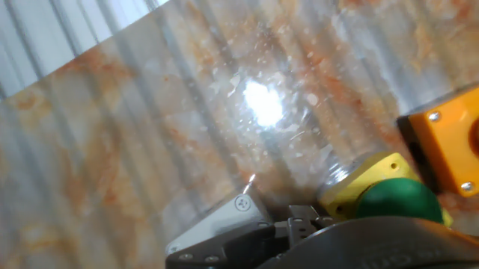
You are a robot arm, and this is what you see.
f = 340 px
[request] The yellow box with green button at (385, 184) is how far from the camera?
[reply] approx. 241 mm
